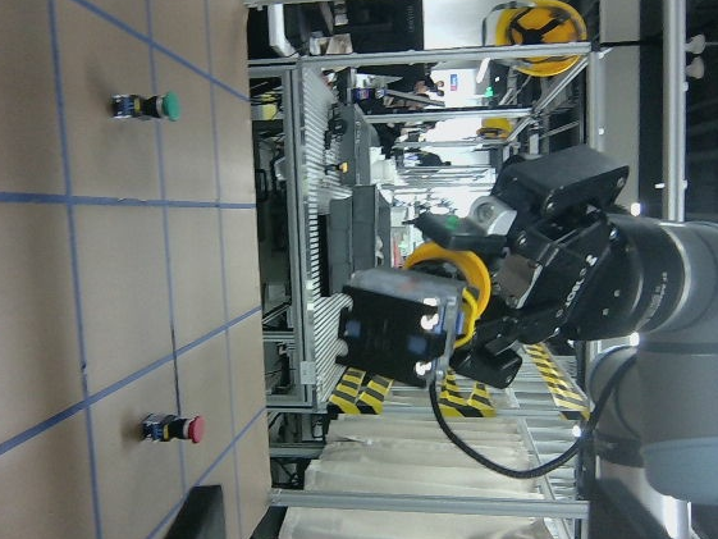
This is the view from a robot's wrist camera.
The distance from the camera to the spot at <581, 315> comes out to 38.1 cm.
The range from the camera to the spot at <40, 512> is 62.1 cm.
Of the spot at <318, 122> and the spot at <225, 232>, the more remote from the camera is the spot at <318, 122>.
Of the spot at <215, 12> and the spot at <640, 377>, the lower depth value goes to the spot at <640, 377>.
The spot at <192, 237> lies at roughly 102.5 cm from the camera.
Measured point to point, the spot at <192, 237> and the spot at <40, 512> are 51.4 cm apart.
